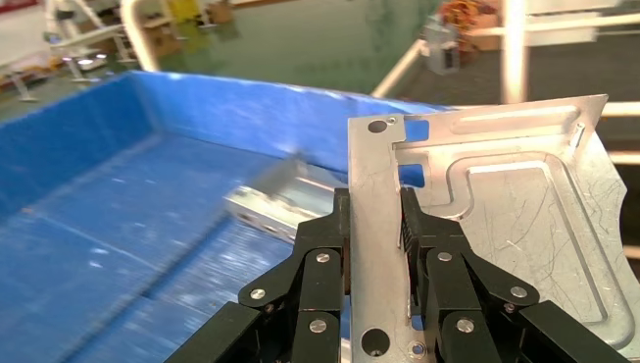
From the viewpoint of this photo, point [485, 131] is 0.211 metres away.
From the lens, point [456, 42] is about 1.497 metres away.
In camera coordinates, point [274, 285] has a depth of 0.113 metres.
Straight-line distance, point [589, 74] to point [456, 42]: 0.453 metres.
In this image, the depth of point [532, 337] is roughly 0.093 metres.
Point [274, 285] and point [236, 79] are 0.441 metres apart.
